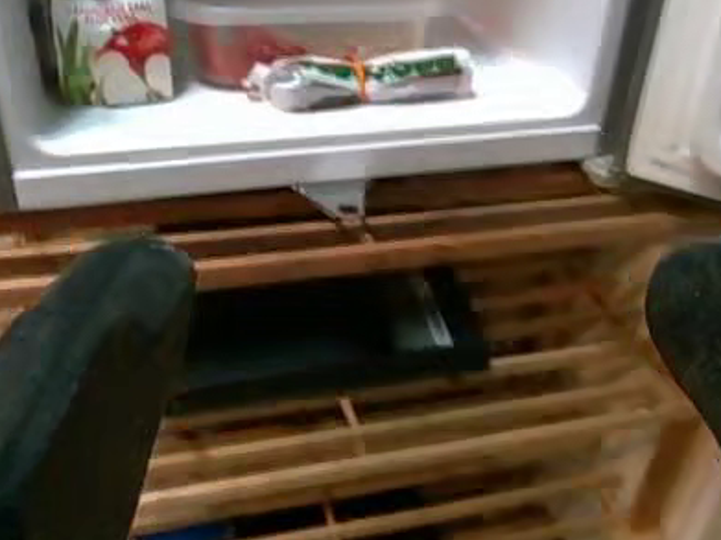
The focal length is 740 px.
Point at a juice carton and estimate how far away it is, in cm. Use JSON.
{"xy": [102, 6], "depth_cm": 43.8}
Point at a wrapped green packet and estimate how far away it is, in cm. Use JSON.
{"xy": [362, 78], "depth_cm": 48.4}
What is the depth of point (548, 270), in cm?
68.9
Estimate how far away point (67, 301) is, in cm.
7.4
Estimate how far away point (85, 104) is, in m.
0.464
